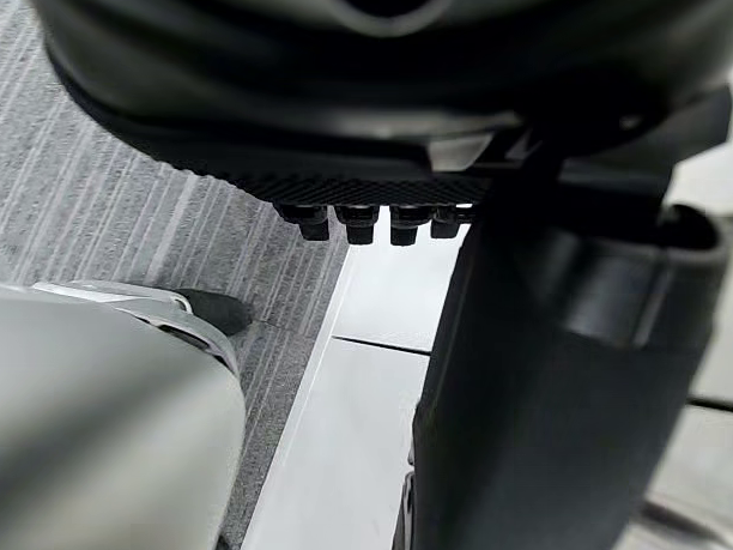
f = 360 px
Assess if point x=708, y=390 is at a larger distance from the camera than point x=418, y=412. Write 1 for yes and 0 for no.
1
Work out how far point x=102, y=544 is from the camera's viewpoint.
That's 5.3 inches.
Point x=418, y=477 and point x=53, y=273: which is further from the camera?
Point x=53, y=273 is further away.
